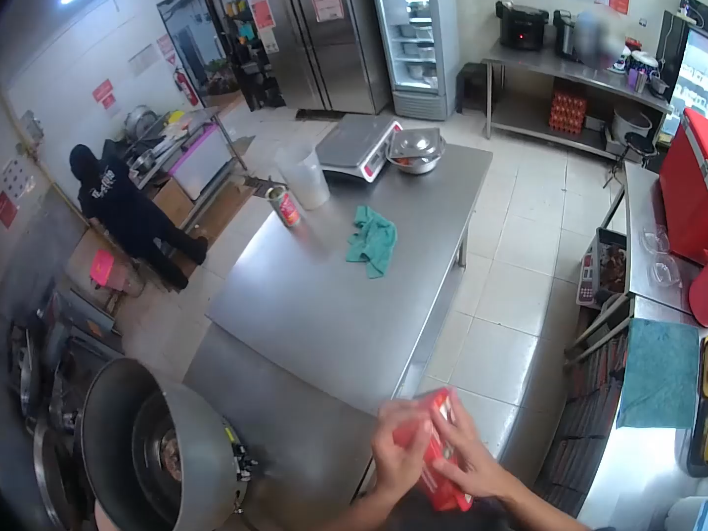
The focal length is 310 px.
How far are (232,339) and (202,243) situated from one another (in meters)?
1.86

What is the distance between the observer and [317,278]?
2.939ft

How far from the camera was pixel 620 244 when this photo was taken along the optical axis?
3.618 feet

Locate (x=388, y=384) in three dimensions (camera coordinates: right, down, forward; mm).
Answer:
(76, 289, 696)

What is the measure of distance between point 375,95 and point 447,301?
1997 mm

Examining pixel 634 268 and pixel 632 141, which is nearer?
pixel 634 268

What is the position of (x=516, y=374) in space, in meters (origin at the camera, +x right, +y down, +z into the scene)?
(0.808, 0.573, 1.321)

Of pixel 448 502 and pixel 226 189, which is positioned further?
pixel 226 189

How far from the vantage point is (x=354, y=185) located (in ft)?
3.62

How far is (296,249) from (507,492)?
87.0cm

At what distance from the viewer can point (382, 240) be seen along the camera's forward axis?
89.2 centimetres

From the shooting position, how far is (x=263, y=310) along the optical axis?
2.912 ft

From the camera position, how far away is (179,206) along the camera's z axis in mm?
2400

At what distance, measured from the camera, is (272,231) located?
3.521 feet

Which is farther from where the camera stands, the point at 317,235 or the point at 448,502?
the point at 317,235

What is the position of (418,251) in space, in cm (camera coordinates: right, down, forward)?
(18.5, -3.9, 85.7)

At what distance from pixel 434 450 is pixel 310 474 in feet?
1.79

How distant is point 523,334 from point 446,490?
1331mm

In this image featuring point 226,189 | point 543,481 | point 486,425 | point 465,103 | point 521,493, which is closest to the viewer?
point 521,493

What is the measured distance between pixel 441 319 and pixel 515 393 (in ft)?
1.83

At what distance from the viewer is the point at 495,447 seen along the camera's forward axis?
1156 mm

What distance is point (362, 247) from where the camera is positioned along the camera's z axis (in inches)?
35.21

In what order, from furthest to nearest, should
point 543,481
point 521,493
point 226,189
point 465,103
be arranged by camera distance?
point 226,189, point 465,103, point 543,481, point 521,493
